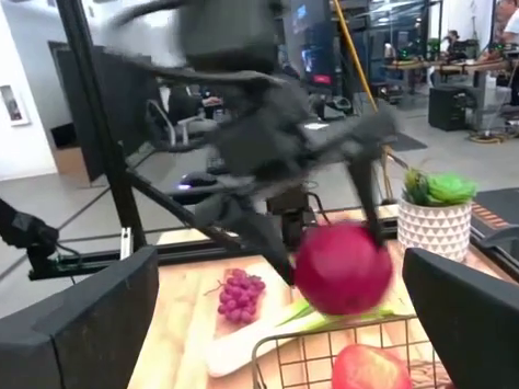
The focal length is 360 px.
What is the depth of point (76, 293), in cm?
7.3
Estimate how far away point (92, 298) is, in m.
0.07
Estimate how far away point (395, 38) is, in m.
5.31
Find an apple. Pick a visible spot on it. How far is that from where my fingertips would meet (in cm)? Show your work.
Where the fingertips would meet: at (287, 260), depth ~ 10.9 cm
Apple: at (369, 373), depth ~ 32.4 cm
Ahead = object depth - fingertip depth = 32.4 - 10.9 = 21.5 cm
Right of the fingertips ~ 9.6 cm
Down from the fingertips ~ 14.1 cm
Distance = sqrt(ahead**2 + right**2 + down**2) = sqrt(21.5**2 + 9.6**2 + 14.1**2) = 27.4 cm
